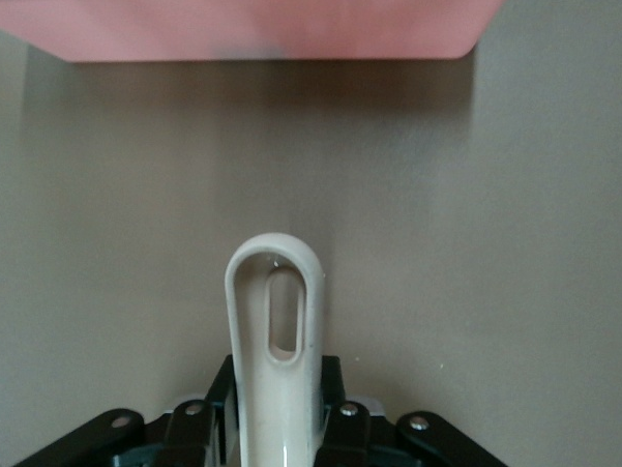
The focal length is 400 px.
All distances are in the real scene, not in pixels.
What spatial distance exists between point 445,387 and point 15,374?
32.0cm

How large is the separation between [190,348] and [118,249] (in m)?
0.091

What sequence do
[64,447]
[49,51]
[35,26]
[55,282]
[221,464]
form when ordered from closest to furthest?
[64,447], [221,464], [35,26], [49,51], [55,282]

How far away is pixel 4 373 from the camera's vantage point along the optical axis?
0.306 meters

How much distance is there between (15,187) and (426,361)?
332mm

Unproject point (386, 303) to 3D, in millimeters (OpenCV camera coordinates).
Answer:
(49, 46, 259)

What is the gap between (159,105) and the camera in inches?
11.43

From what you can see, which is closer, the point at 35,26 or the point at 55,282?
the point at 35,26

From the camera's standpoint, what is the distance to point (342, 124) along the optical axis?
0.877 feet

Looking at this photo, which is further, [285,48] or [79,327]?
[79,327]

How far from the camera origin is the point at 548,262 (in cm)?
24.3

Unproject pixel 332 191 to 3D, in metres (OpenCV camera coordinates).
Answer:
(0.014, -0.028, 0.267)

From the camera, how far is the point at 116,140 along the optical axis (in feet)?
0.969

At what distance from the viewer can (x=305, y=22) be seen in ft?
0.707

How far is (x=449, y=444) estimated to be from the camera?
99 millimetres

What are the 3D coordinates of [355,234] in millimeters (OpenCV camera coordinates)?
(29, 1, 264)

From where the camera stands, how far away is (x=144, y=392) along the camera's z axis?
0.935 ft

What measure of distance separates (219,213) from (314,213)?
67 millimetres

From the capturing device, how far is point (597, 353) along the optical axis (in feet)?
0.777

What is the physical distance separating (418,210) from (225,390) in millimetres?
173

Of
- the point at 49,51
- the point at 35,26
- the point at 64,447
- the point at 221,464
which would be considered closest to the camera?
the point at 64,447

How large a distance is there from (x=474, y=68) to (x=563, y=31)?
55mm

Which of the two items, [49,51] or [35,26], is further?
[49,51]
